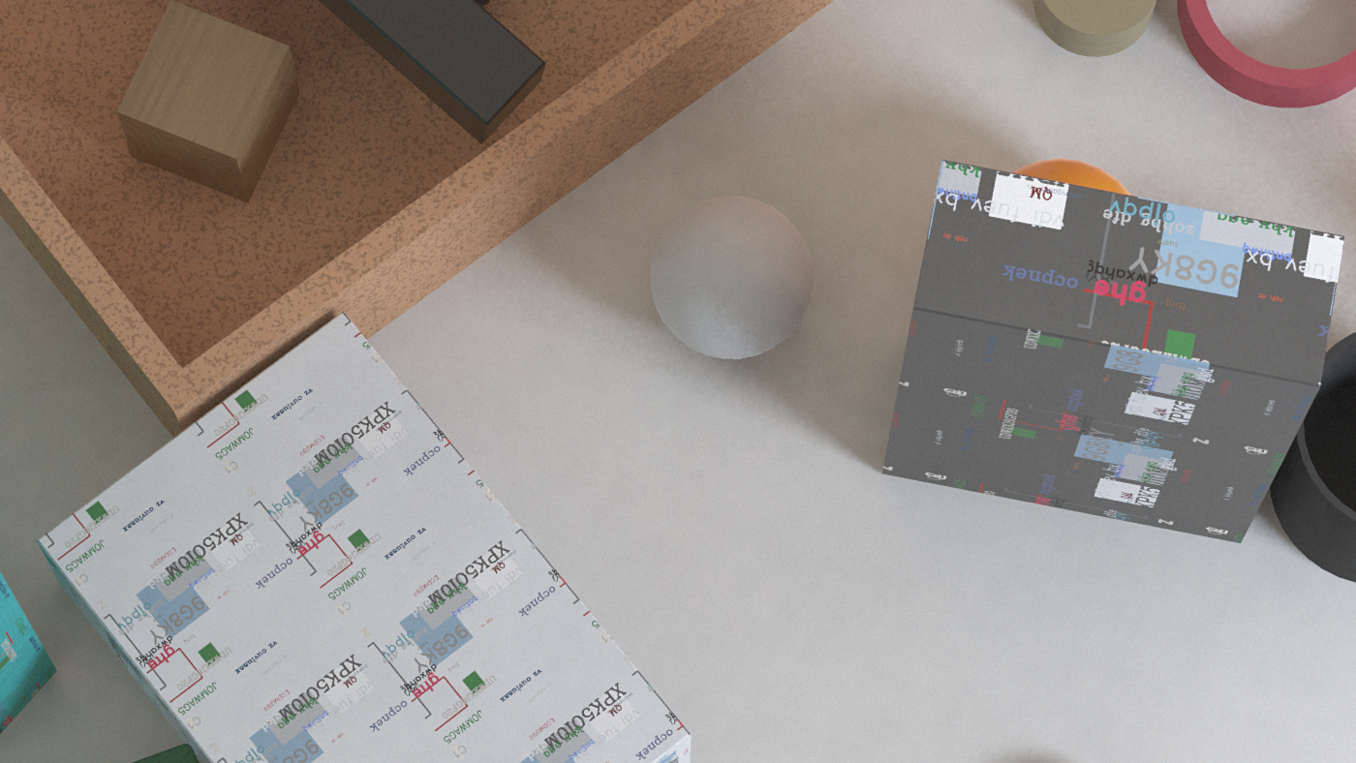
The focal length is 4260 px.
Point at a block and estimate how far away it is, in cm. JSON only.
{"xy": [209, 101], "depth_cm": 174.2}
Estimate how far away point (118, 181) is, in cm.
178.8
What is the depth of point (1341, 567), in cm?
173.0
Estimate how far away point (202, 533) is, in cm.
167.7
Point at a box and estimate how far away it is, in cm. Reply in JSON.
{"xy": [1109, 351], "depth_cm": 154.9}
